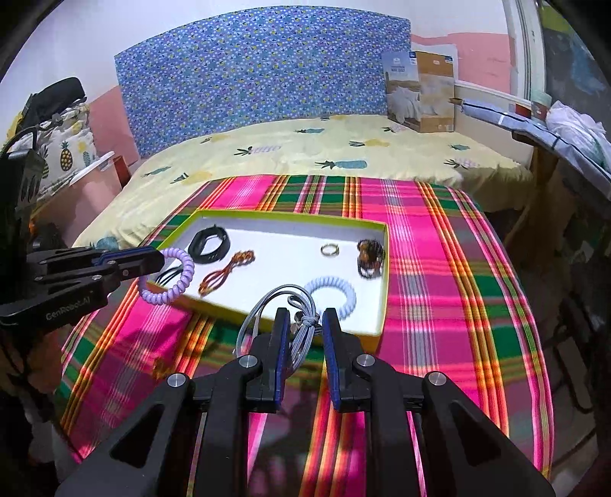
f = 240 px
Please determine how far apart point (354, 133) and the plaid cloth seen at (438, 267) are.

40.1 inches

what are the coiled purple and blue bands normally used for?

They look like spiral hair ties, normally used to hold hair back.

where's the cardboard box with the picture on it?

It's on the bed, next to the blue patterned headboard.

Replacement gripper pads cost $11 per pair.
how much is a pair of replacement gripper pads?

A pair costs $11.

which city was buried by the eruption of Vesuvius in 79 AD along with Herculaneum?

Pompeii was buried in that eruption.

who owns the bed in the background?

Can't tell from the photo.

